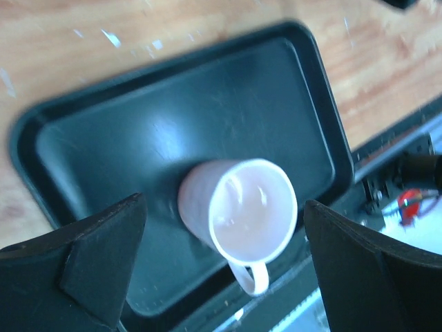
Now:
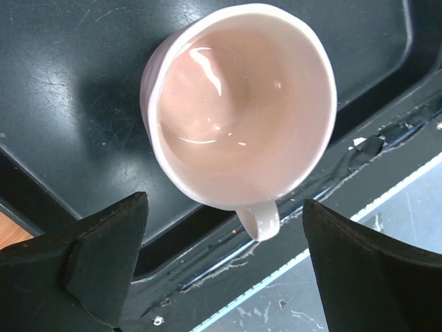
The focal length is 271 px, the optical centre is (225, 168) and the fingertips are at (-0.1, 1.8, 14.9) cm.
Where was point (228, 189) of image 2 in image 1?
[240, 254]
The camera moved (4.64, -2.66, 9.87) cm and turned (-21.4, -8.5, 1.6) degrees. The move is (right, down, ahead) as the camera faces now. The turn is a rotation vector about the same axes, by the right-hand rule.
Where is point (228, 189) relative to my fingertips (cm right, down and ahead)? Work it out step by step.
In image 1: (240, 254)
Lens distortion: small
Corrected for the turn = (240, 254) rotated by (21.4, 8.5, -1.6) degrees = (281, 149)
Shift in x = 281 - 228 = 53 px
Pixels from centre = 281 - 225 = 56 px
Depth = (focal length * move right - pixels from centre * move ahead) / shift = (271 * 4.64 - 56 * 9.87) / 53 = (1257.44 - 552.72) / 53 = 704.72 / 53 = 13.3 cm
Right of the camera = (x - centre x) * depth / focal length = (228 - 225) * 13.3 / 271 = 0.1 cm
Down from the camera = (y - centre y) * depth / focal length = (189 - 168) * 13.3 / 271 = 1.0 cm
From the fingertips = (right, down, depth) - fingertips = (0.1, 1.0, 13.3) - (-0.1, 1.8, 14.9) = (0.2, -0.8, -1.6) cm
If I closed now, would that point be between the fingertips? maybe
